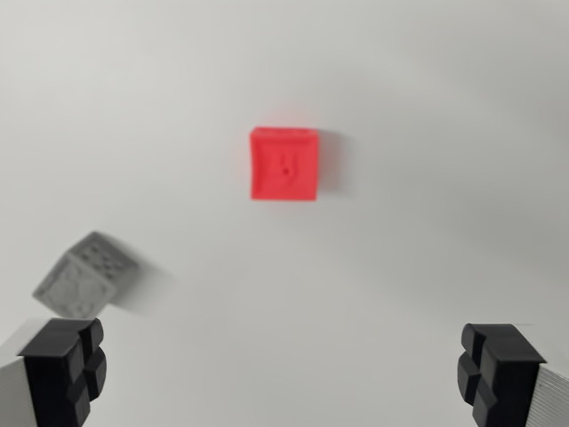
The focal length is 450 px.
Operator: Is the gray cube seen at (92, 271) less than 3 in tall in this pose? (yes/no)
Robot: Yes
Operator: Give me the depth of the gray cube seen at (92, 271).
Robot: 15.2 in
